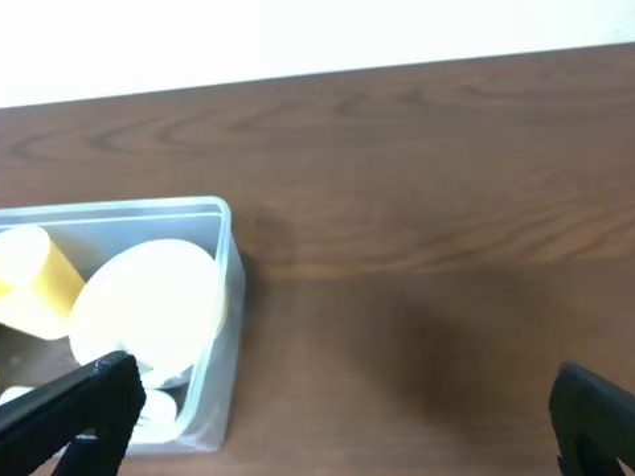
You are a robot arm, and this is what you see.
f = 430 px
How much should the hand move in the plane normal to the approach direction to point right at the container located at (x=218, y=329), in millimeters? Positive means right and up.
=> [-89, -120]
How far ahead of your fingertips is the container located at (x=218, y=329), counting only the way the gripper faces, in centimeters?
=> 18.3
